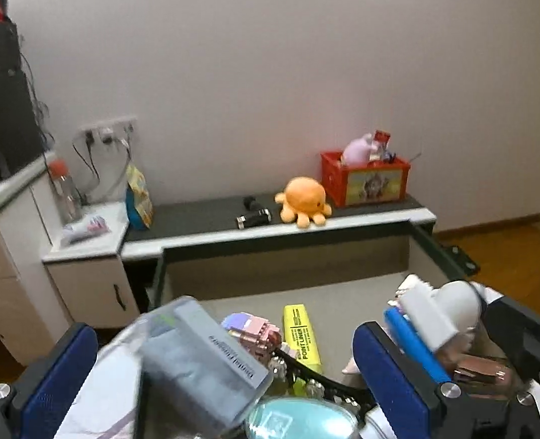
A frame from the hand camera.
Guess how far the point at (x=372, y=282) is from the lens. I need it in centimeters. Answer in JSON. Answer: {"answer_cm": 32.7}
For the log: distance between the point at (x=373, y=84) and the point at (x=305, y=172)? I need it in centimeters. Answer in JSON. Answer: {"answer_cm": 49.9}
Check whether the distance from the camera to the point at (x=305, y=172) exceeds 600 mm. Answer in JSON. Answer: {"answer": true}
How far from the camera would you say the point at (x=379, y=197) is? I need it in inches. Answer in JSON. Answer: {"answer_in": 46.9}
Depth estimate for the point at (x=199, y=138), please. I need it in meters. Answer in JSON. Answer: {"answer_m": 1.163}
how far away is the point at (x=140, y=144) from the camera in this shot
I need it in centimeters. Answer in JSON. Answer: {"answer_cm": 111.9}
